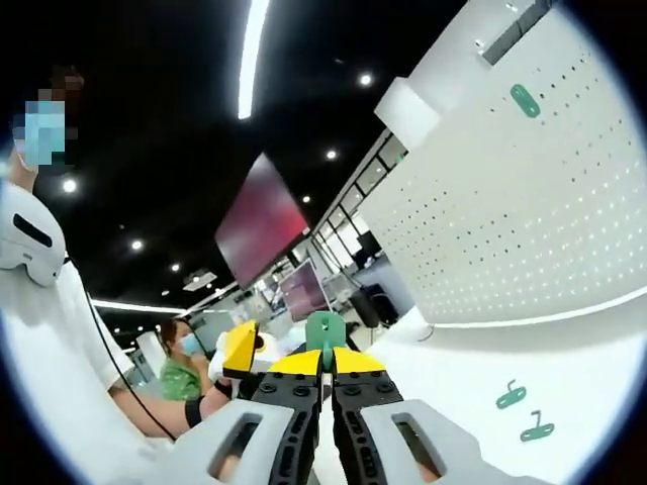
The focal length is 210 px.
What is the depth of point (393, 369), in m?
0.42
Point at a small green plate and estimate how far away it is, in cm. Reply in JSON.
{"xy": [326, 328], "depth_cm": 12.9}
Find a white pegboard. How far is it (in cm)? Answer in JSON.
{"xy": [505, 222], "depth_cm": 22.8}
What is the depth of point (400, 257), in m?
0.48
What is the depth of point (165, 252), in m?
3.14
